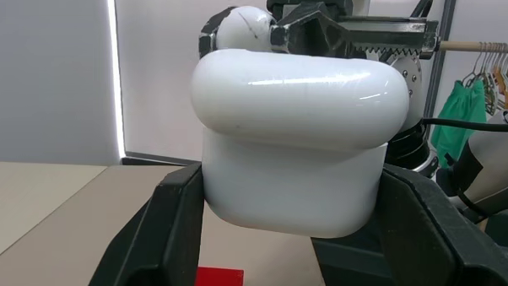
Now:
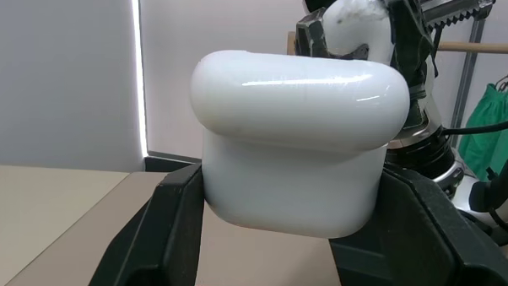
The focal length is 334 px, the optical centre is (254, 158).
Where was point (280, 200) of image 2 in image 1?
moved
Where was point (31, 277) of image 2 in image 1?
[6, 267]
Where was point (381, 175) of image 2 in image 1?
on the gripper
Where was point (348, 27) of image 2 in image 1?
moved
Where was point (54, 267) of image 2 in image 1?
[31, 257]
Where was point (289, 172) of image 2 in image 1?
moved
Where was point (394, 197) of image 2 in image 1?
on the gripper
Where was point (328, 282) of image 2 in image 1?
[307, 262]
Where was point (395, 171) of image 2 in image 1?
on the gripper
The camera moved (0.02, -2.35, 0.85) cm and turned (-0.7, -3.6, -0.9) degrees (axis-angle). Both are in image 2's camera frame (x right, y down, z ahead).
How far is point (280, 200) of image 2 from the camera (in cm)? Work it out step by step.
In image 1: it moved, so can't triangulate
Depth by eye: about 9.0 cm
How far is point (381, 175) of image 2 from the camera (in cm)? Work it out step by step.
In image 1: it moves with the camera, so can't triangulate
Depth by eye: about 9.3 cm
